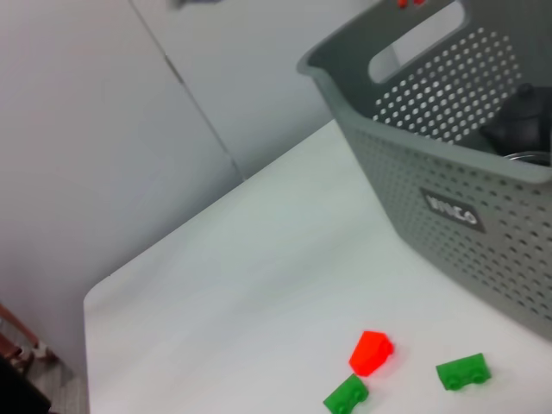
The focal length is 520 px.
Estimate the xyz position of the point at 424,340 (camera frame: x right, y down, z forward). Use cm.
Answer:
(10.8, 9.9, 39.5)

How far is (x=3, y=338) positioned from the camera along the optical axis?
8.255ft

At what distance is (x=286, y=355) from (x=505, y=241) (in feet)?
0.738

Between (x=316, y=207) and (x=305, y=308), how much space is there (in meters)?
0.167

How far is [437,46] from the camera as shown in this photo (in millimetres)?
494

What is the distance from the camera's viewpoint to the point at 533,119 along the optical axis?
0.474m

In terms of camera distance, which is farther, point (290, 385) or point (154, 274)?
point (154, 274)

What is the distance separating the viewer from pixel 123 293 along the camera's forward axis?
702mm

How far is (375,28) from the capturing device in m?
0.466

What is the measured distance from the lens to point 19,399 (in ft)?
2.432

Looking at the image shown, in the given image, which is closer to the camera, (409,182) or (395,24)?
(409,182)

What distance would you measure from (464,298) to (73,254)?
1.851 feet

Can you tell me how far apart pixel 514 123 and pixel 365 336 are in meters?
0.244

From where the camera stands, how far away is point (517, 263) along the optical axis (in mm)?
307

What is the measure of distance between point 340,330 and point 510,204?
215 mm

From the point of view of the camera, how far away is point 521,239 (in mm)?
286

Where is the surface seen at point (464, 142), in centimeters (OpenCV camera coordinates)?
(18.6, -6.7, 53.3)

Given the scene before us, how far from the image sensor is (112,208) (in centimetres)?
76.3

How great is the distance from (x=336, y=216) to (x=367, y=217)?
0.144 feet

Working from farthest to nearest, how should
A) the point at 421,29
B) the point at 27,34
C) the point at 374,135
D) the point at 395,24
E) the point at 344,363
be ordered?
1. the point at 421,29
2. the point at 27,34
3. the point at 395,24
4. the point at 344,363
5. the point at 374,135

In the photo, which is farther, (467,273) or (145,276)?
(145,276)

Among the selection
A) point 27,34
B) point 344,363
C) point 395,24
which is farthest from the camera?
point 27,34

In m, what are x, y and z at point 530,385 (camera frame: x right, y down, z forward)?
(0.155, 0.110, 0.329)
